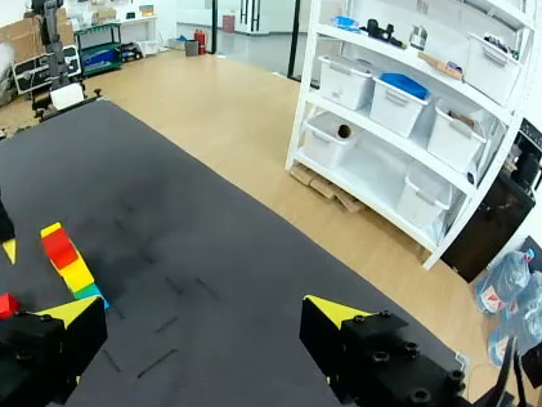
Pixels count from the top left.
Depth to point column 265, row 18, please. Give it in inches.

Somewhere near 115.0 inches.

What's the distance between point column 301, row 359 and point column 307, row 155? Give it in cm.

Straight line: 145.7 centimeters.

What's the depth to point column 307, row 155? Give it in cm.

I'd say 166.2 centimeters.

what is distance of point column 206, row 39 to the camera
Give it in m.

Approximately 3.469 meters.

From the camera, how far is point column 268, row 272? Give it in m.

Point column 268, row 272 sits about 0.389 meters away.

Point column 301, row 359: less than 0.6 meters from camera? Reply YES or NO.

YES

